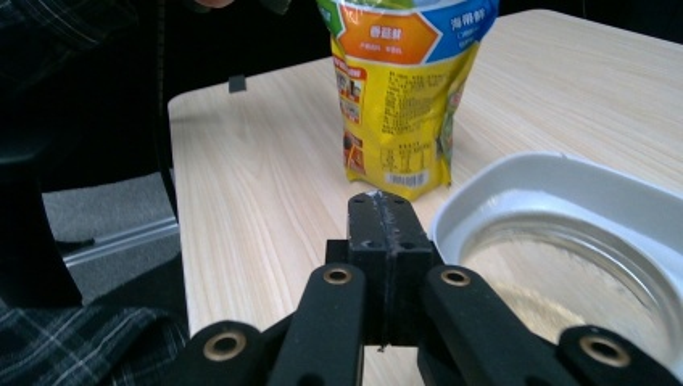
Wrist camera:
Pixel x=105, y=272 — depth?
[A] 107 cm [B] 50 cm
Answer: [A]
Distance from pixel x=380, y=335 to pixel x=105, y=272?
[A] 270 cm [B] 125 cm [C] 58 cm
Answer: [B]
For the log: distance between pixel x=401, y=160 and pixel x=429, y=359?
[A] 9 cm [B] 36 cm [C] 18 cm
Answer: [C]
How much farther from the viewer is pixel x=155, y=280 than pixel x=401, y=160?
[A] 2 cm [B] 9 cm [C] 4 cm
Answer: [B]
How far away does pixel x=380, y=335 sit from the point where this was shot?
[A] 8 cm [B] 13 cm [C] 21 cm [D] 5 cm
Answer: [A]
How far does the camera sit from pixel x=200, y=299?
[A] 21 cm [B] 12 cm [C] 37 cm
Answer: [A]
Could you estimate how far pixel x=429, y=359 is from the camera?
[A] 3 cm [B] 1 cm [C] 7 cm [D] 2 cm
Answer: [C]
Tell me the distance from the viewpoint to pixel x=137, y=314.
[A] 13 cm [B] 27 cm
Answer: [B]
